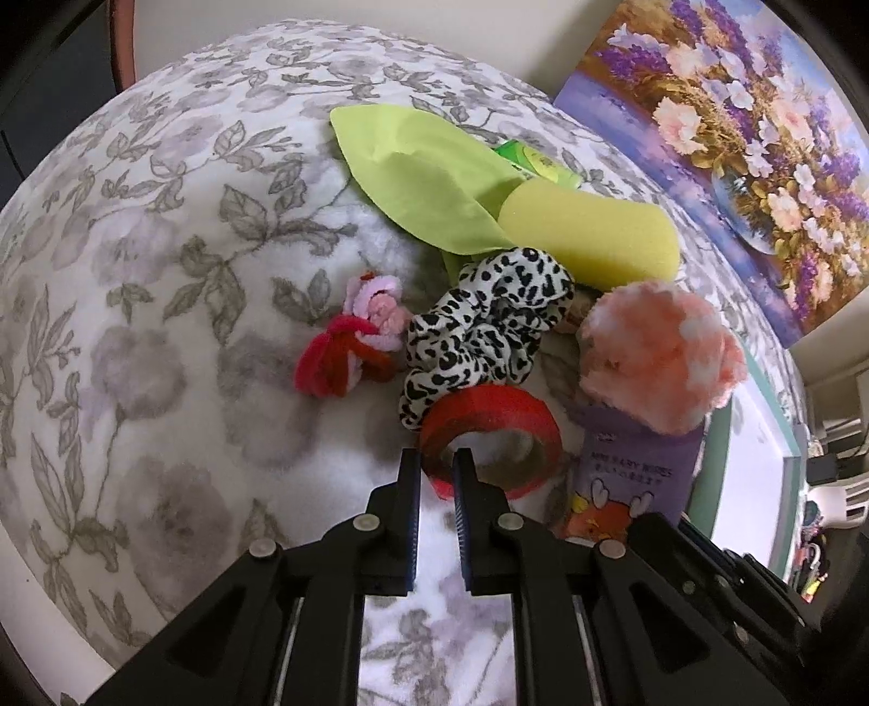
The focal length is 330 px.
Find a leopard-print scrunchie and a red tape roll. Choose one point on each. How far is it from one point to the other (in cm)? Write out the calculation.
Leopard-print scrunchie: at (484, 329), depth ≈ 13.3 cm
Red tape roll: at (484, 408), depth ≈ 11.3 cm
Offset across the image ≈ 3.0 cm
Depth offset = 13.3 - 11.3 = 2.0 cm
Distance = √(offset across the image² + depth offset²) = √(3.0² + 2.0²) = 3.6 cm
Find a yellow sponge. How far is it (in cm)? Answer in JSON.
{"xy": [611, 244], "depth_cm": 13.8}
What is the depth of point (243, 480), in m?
0.117
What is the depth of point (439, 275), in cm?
17.2
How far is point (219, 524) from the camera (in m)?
0.107
